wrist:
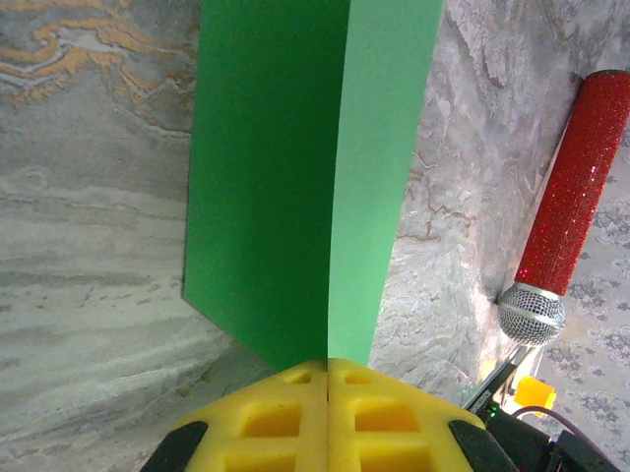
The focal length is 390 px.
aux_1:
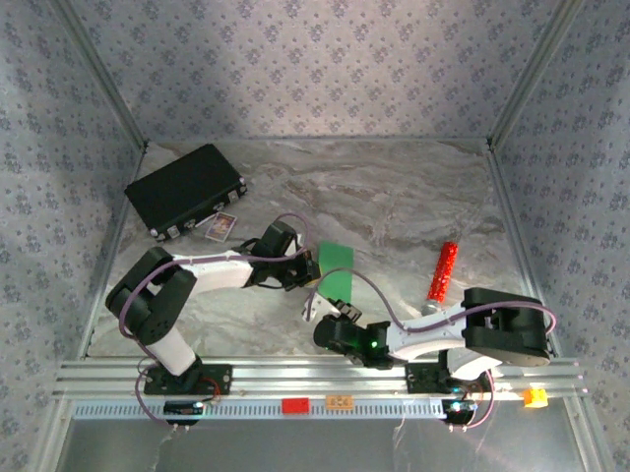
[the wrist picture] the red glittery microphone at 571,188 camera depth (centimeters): 30.6
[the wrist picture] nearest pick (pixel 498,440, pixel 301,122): pixel 301,122
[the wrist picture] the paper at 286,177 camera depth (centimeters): 8.0
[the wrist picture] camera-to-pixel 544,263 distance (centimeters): 30.6
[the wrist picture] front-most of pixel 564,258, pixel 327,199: pixel 327,199
